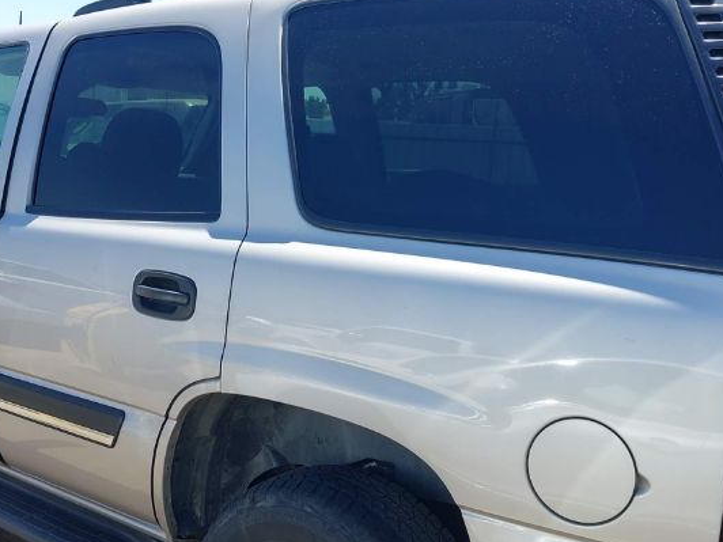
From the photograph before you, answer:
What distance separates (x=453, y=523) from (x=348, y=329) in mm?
590

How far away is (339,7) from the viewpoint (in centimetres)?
236

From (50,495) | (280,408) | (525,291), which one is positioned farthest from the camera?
(50,495)

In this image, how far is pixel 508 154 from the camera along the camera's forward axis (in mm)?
2034

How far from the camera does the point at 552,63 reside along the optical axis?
1.98 m

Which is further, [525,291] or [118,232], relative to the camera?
[118,232]

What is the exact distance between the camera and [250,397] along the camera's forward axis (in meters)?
2.35

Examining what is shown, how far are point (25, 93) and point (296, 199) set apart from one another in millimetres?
1308

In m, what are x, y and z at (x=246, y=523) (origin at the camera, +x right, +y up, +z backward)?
(-0.29, -0.63, -2.19)

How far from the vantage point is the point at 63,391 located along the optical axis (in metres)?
2.70

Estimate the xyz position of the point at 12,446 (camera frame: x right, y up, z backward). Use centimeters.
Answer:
(-118, -59, -295)

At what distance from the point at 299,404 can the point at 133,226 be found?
808mm

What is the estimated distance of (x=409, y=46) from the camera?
2220mm

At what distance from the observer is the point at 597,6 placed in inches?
76.7

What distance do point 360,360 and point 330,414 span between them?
16 centimetres

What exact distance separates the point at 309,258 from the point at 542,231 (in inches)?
22.5

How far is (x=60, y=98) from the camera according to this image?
2975 millimetres

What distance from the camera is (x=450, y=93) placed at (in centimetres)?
217

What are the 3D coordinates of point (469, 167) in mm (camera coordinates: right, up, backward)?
(246, 235, -2098)

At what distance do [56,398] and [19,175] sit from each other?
78cm

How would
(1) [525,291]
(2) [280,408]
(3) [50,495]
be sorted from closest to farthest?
(1) [525,291] < (2) [280,408] < (3) [50,495]

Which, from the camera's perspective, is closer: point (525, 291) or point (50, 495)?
point (525, 291)

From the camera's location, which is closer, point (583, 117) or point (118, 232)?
point (583, 117)
